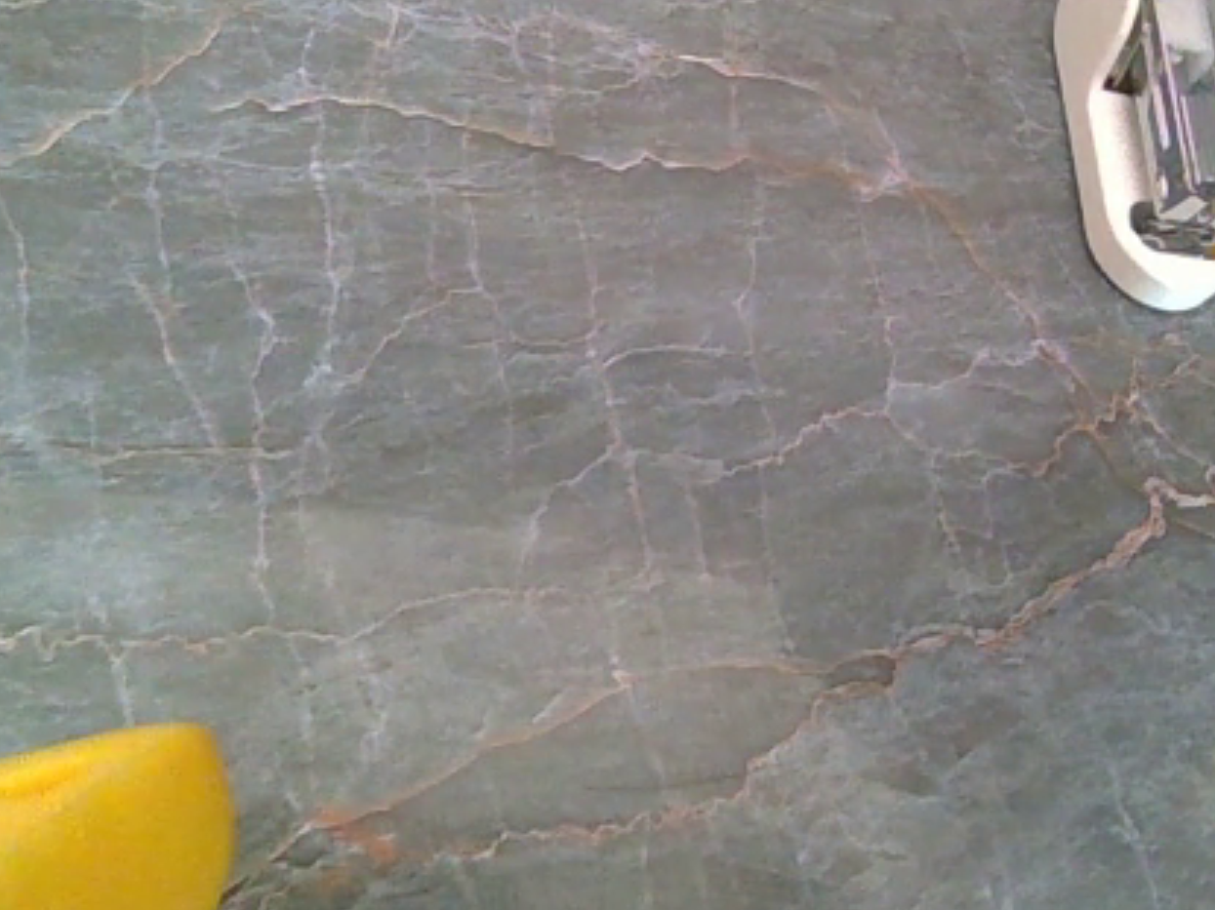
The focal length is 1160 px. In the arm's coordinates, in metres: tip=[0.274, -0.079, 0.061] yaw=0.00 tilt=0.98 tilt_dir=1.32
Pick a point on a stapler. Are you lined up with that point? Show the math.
Stapler: pixel (1157, 10)
Where the gripper would land if lowered vertically: (650, 839)
Error right in the picture ≈ 0.077 m
Error up in the picture ≈ 0.132 m
Picture right, in the arm's axes = (cos(yaw), sin(yaw)) = (cos(0.00), sin(0.00)) = (1.000, 0.000)
Picture up, in the arm's axes = (-sin(yaw), cos(yaw)) = (0.000, 1.000)
Move = error right × picture right + error up × picture up = 0.077 × (1.000, 0.000) + 0.132 × (0.000, 1.000) = (0.077, 0.132) m
Goal = tip + move = (0.274, -0.079) + (0.077, 0.132) = (0.351, 0.053) m
Length of the move = √(0.077² + 0.132²) = 0.153 m
Lined up (within 0.02 m)? 0.153 ≥ 0.02, so no
